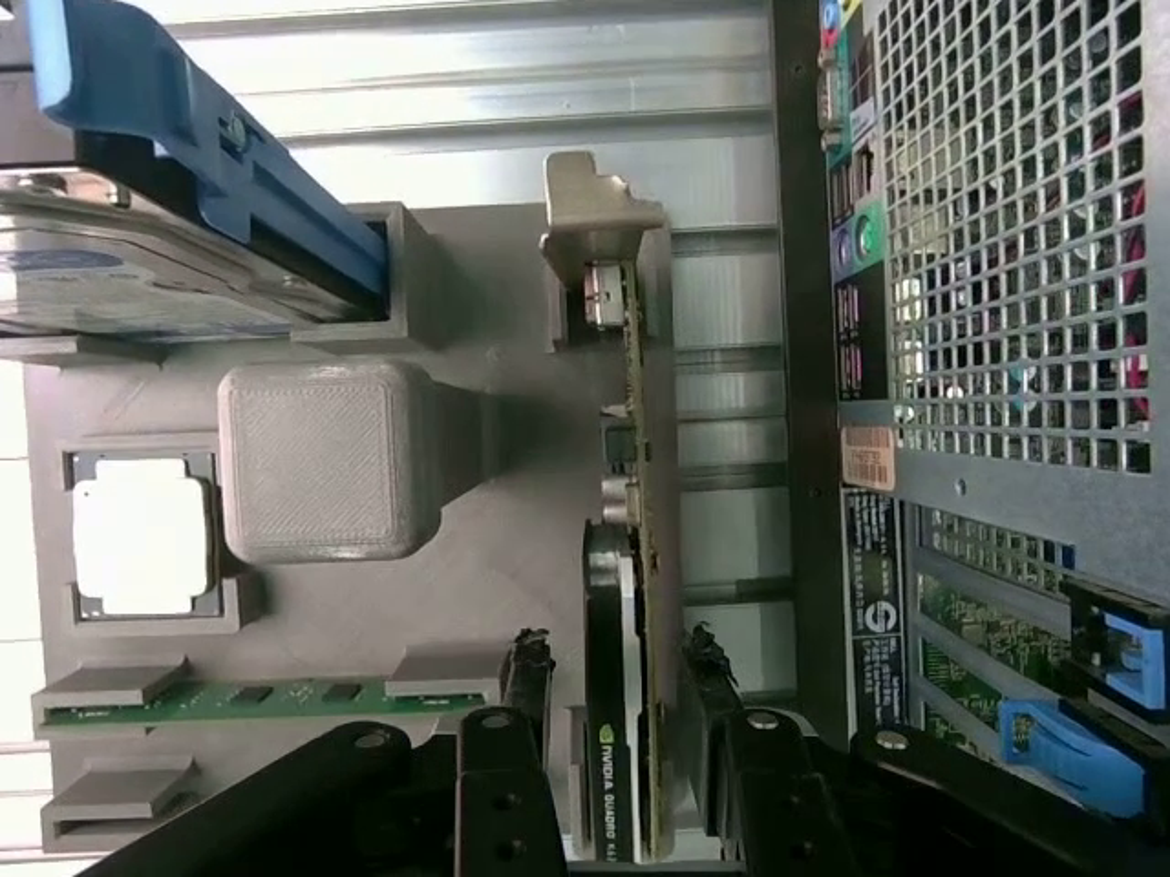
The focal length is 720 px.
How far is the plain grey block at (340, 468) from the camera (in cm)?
10.1
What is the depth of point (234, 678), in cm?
24.3
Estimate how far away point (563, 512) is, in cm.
24.2
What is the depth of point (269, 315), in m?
0.190
